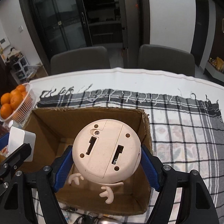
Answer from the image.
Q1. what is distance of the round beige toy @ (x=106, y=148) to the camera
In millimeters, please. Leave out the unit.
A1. 91

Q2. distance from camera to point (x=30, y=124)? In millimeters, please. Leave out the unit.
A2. 176

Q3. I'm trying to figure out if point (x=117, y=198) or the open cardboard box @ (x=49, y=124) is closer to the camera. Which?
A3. point (x=117, y=198)

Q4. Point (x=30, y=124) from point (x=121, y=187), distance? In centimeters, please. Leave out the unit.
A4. 25.2

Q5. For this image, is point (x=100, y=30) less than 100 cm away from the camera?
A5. No.

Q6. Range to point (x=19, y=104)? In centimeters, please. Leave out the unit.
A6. 32.5

